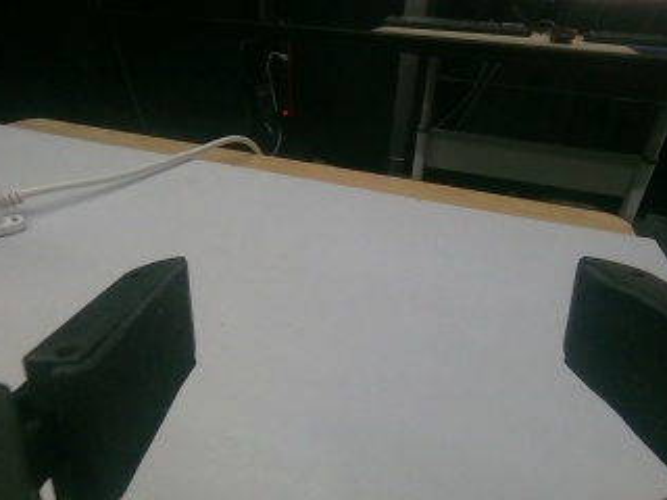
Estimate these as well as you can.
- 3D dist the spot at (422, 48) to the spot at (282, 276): 103.5 cm
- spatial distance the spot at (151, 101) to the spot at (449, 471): 195.8 cm
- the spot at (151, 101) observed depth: 183.4 cm
